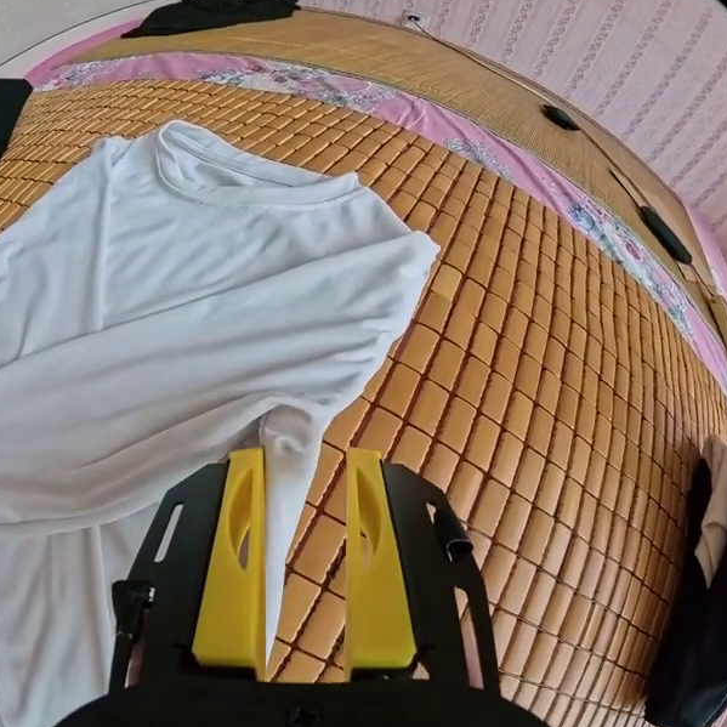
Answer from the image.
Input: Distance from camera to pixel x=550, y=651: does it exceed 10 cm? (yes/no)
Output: Yes
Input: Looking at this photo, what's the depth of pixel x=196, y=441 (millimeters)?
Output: About 188 mm
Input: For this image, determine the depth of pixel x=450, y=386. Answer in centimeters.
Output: About 25.7 cm
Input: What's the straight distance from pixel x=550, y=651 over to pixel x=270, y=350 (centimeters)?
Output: About 31.7 cm
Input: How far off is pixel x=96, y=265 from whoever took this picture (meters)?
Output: About 0.240 m
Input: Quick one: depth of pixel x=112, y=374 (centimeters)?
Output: About 19.8 cm
